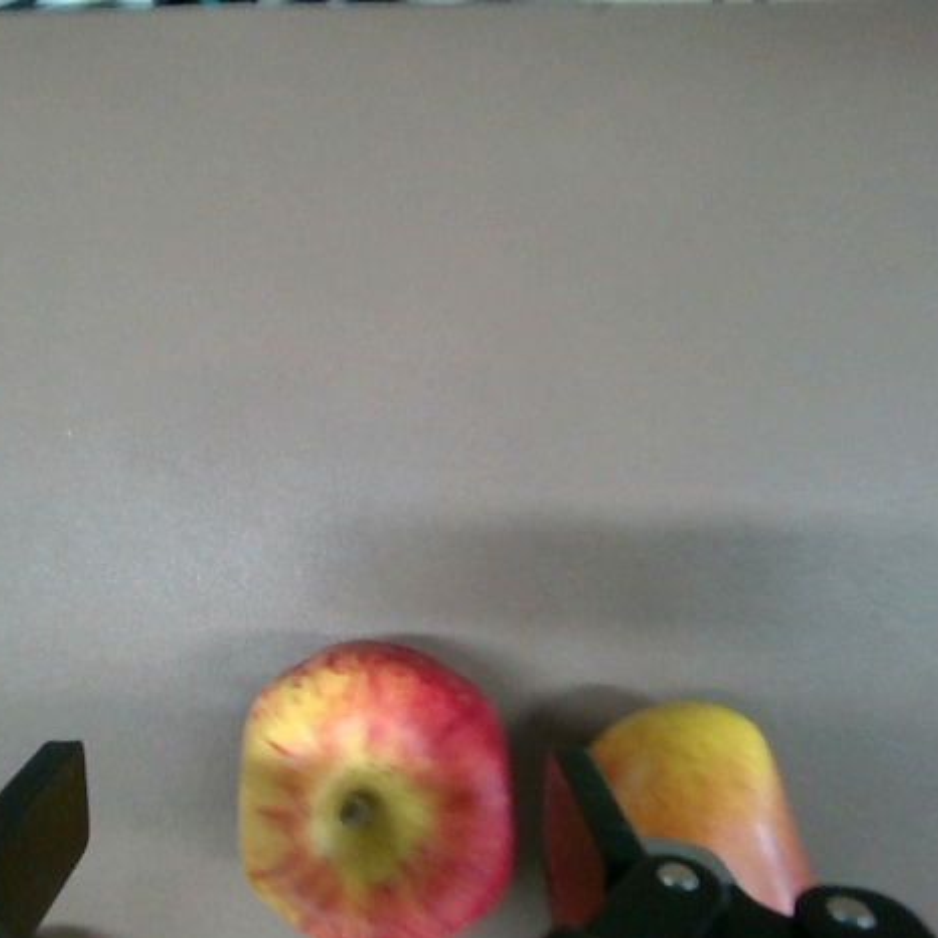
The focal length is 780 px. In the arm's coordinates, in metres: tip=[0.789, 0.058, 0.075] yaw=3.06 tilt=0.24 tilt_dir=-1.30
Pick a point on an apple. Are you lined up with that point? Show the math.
Apple: pixel (373, 784)
Going straight down, the gripper lands at: (320, 779)
Offset right in the picture ~ 0.012 m
Offset up in the picture ~ -0.001 m
Picture right, in the arm's axes = (cos(yaw), sin(yaw)) = (cos(3.06), sin(3.06)) = (-0.997, 0.082)
Picture up, in the arm's axes = (-sin(yaw), cos(yaw)) = (-0.082, -0.997)
Move = offset right * picture right + offset up * picture up = 0.012 * (-0.997, 0.082) + (-0.001) * (-0.082, -0.997) = (-0.012, 0.002) m
Target = tip + move = (0.789, 0.058) + (-0.012, 0.002) = (0.777, 0.060) m
Length of the move = sqrt((-0.012)**2 + 0.002**2) = 0.012 m
Lined up (within 0.02 m)? 0.012 < 0.02, so yes
